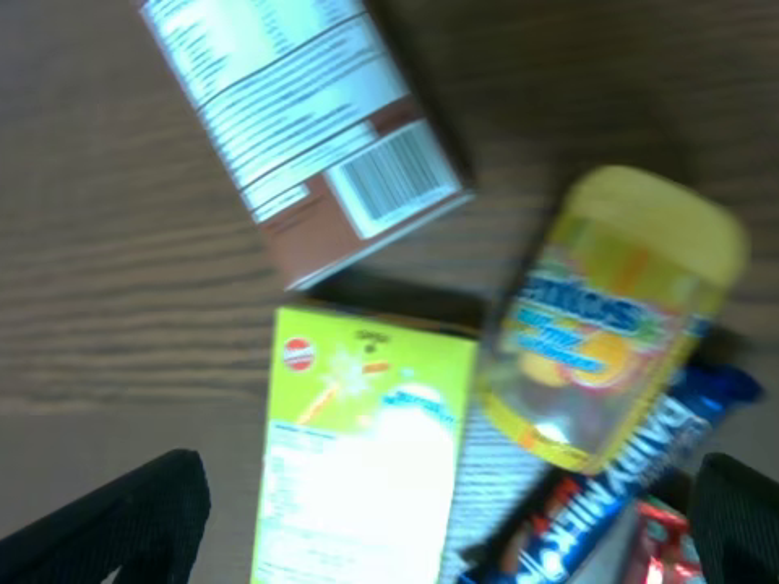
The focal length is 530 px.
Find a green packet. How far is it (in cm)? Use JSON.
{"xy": [369, 372], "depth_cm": 20.2}
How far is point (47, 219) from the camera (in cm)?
25.3
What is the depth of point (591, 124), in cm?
20.3
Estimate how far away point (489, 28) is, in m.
0.206
